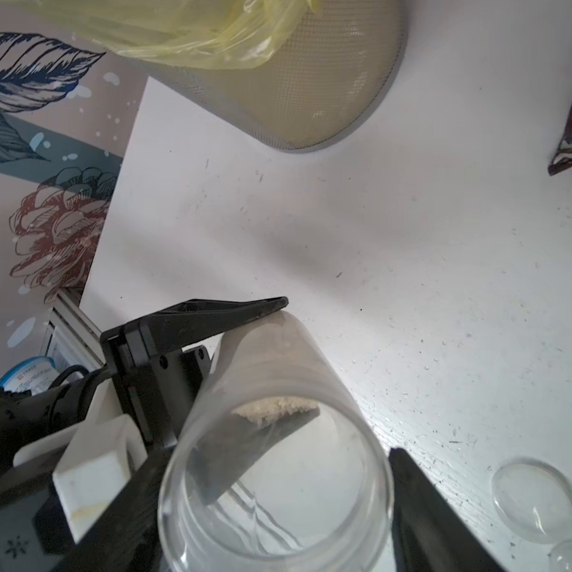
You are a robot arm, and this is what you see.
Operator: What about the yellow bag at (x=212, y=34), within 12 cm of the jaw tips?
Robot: nope
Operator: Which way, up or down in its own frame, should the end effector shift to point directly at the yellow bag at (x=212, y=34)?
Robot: up
